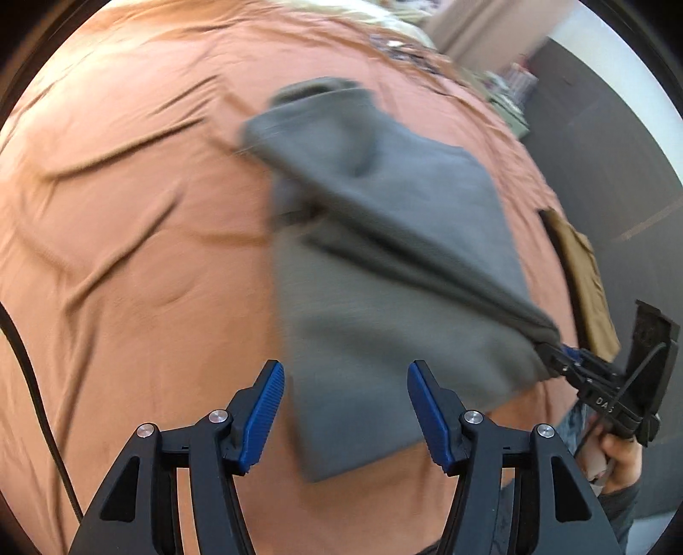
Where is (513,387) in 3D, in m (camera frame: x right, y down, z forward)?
(0.150, 0.080, 0.185)

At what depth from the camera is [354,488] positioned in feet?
0.44

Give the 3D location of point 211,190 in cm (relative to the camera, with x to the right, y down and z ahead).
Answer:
(-9.7, -7.8, 16.8)

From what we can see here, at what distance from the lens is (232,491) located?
4.8 centimetres

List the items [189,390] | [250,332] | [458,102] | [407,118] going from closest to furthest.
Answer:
[189,390] → [250,332] → [407,118] → [458,102]

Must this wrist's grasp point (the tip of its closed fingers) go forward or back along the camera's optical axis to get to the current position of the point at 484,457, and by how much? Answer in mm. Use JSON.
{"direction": "back", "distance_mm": 77}

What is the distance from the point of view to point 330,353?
143mm

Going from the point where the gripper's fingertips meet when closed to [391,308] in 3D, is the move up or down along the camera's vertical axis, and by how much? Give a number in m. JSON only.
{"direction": "up", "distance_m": 0.027}

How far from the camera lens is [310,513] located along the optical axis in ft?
0.38

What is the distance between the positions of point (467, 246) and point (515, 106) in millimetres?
1638

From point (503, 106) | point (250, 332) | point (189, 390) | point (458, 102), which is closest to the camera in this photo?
point (189, 390)

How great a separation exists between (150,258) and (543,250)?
533 mm

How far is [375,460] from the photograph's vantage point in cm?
13.3

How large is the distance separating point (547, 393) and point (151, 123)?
0.55 meters

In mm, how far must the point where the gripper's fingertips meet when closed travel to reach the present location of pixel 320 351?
17

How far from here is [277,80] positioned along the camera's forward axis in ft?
0.84

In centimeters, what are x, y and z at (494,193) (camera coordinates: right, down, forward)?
(20.5, -13.7, 29.3)

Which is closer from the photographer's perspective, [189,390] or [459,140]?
[189,390]

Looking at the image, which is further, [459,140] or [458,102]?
[458,102]

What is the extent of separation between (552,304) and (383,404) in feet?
1.15

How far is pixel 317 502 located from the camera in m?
0.12

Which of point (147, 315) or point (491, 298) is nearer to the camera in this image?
point (147, 315)

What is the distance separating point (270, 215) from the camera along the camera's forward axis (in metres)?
0.18

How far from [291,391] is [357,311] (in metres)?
0.06

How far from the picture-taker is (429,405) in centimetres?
8.2

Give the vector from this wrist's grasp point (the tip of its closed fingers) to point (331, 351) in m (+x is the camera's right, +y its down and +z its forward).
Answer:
(-0.006, -0.003, 0.013)
